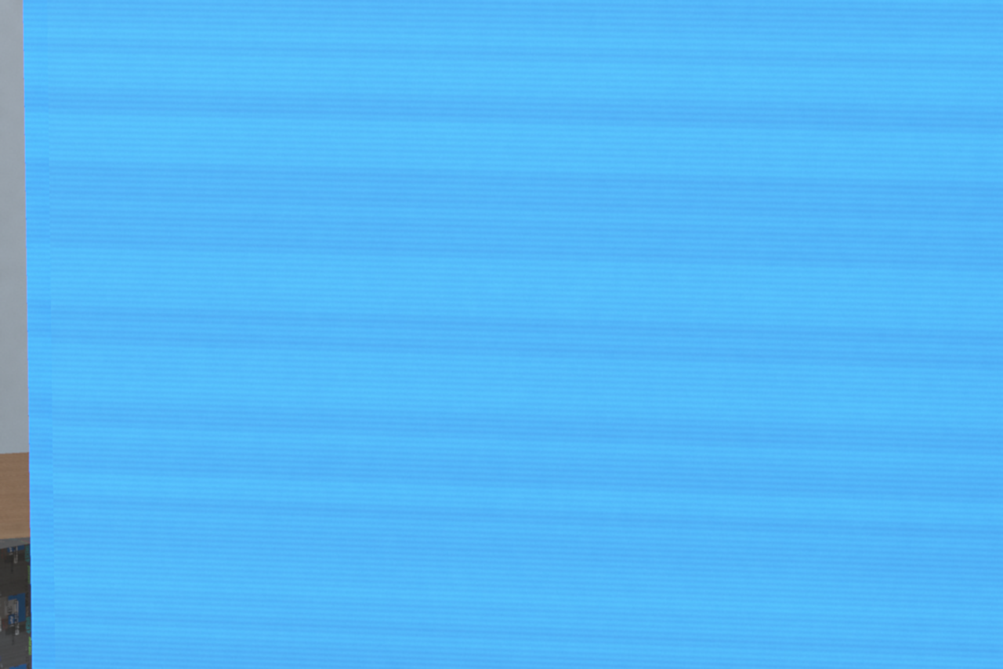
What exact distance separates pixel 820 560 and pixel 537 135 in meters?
0.050

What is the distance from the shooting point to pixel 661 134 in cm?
19.9

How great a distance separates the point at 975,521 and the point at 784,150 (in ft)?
0.133

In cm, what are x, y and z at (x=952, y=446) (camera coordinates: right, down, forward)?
(4.3, 1.1, 20.1)

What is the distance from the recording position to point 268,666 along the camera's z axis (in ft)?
0.685

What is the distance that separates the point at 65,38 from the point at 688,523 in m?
0.077

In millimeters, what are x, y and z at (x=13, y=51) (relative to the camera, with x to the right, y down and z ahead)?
(-965, -560, 4125)

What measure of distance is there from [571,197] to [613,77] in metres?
0.012

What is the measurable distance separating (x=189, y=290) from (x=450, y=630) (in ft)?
0.139

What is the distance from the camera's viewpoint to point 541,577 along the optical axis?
206mm

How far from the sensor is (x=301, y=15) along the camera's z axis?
199 mm

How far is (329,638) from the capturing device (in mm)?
208

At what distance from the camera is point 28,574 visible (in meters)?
1.921

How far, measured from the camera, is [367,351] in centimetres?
20.4

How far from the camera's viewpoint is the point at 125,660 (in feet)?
0.688

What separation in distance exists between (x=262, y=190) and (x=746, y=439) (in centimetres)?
5.3

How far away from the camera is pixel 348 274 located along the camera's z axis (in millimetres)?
203

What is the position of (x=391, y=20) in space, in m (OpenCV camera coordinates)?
(-0.011, -0.030, 0.199)
